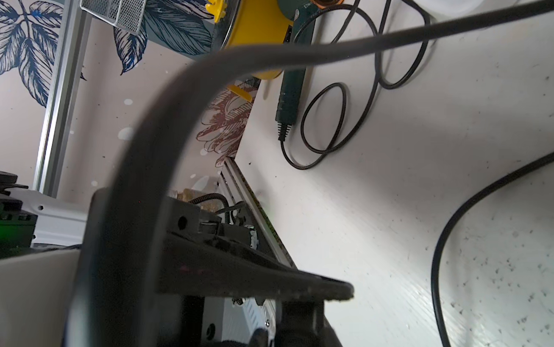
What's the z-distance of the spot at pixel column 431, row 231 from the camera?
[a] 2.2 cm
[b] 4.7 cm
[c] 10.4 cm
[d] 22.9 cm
d
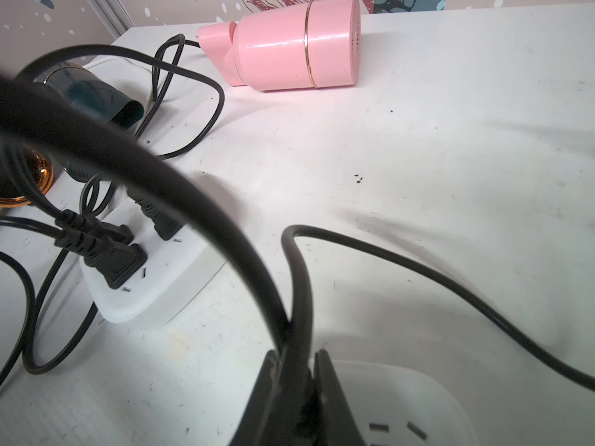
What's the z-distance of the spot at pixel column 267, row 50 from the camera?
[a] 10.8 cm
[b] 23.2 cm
b
